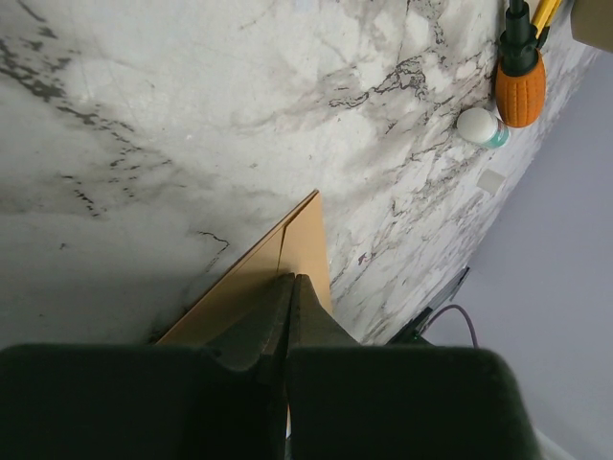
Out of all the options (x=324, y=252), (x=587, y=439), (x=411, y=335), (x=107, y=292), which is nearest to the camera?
(x=107, y=292)

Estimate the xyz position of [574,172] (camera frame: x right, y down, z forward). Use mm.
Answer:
(460, -107, 646)

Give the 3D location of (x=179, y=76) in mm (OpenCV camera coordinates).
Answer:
(-24, -30, 70)

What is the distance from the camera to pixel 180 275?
10.1cm

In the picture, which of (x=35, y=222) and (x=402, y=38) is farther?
(x=402, y=38)

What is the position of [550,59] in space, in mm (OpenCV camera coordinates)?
(204, -148, 315)

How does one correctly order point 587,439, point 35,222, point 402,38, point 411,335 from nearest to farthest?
point 35,222 < point 402,38 < point 411,335 < point 587,439

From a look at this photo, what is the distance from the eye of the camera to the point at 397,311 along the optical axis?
417 millimetres

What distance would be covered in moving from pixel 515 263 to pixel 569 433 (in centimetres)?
36.7

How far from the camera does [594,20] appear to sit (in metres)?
0.25

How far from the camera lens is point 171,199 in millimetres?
85

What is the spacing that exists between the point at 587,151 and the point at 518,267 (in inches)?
9.40

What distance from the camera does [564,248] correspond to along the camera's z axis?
68.1cm

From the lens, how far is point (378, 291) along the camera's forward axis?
295 millimetres

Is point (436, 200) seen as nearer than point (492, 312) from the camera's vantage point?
Yes

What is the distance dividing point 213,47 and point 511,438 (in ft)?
0.25

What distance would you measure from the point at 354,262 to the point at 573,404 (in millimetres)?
790

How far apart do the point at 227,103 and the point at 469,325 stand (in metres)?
0.85

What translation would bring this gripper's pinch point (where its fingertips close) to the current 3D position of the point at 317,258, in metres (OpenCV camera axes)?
(0.010, -0.009, 0.013)

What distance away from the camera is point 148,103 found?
6.8 centimetres

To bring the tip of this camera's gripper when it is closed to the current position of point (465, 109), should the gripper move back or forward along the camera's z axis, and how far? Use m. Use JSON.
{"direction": "forward", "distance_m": 0.064}

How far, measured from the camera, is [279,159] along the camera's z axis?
107mm

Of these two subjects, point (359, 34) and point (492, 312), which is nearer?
point (359, 34)

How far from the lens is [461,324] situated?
0.83 metres

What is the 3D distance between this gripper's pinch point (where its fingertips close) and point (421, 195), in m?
0.13

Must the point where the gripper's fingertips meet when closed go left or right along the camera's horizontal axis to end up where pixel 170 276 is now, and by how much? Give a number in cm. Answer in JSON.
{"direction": "left", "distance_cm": 3.0}
